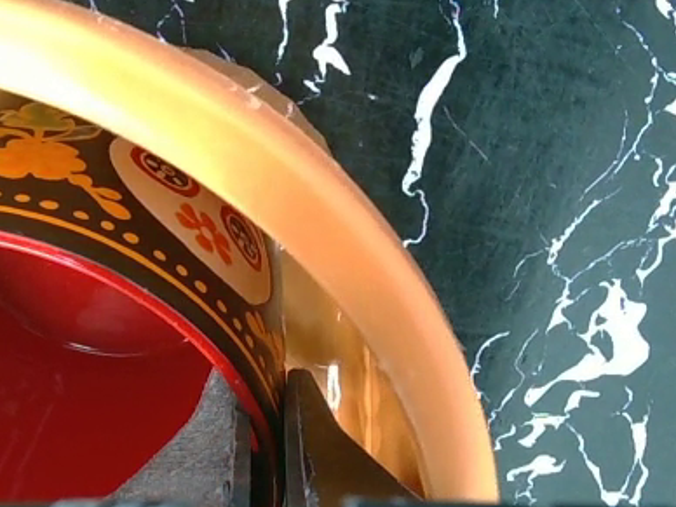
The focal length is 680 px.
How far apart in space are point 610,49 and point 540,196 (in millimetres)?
51

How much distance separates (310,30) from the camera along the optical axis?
0.753 ft

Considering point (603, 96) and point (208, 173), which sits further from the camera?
point (603, 96)

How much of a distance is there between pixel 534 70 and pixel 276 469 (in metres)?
0.17

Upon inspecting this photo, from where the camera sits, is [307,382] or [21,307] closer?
[307,382]

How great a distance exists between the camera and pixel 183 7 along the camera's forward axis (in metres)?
0.23

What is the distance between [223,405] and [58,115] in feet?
0.20

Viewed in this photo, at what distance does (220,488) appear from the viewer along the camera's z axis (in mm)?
80

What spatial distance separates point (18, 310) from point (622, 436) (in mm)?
233

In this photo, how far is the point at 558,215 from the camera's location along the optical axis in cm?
25.0

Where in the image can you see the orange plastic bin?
[150, 74]

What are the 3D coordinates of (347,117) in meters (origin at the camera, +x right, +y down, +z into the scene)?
(0.003, -0.047, 0.239)

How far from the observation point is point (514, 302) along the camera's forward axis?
261 millimetres

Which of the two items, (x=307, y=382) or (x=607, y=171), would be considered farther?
(x=607, y=171)

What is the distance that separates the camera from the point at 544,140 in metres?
0.24

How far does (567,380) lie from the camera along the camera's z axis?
10.71 inches

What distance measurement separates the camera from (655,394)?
0.898 ft

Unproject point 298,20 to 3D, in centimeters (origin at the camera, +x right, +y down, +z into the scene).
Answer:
(-1.3, -7.7, 22.8)
